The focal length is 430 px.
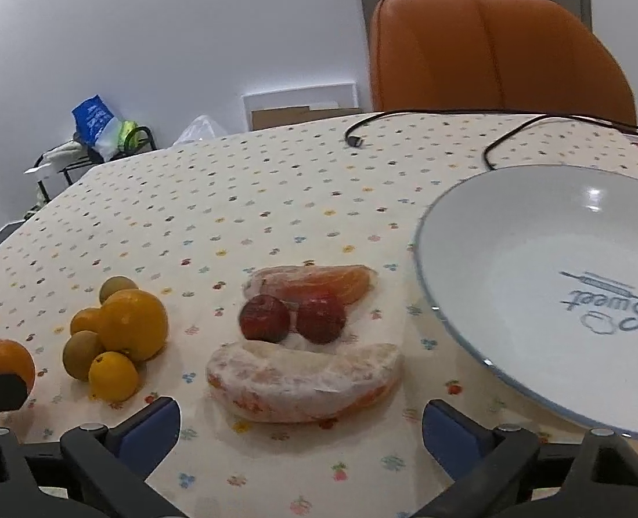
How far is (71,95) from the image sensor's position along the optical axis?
1.767 meters

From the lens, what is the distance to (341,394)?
0.162 metres

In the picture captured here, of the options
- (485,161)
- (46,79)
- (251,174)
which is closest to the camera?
(485,161)

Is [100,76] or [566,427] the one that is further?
[100,76]

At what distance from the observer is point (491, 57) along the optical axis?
0.603m

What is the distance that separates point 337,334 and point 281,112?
1.597 metres

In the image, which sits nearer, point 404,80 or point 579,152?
point 579,152

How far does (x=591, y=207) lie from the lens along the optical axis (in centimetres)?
24.4

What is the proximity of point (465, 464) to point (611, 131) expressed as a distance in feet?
1.624

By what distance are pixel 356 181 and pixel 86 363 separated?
0.250m

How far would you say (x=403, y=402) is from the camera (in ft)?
0.570

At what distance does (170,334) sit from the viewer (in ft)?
0.768

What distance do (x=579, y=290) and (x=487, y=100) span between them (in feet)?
1.640

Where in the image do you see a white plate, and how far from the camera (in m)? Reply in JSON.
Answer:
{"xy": [549, 242], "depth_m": 0.242}

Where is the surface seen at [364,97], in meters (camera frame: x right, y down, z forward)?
(0.182, -0.645, 1.639)

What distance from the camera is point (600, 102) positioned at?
0.572m

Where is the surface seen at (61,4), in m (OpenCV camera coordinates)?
(-1.158, -1.224, 1.496)

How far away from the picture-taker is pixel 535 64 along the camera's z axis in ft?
1.947
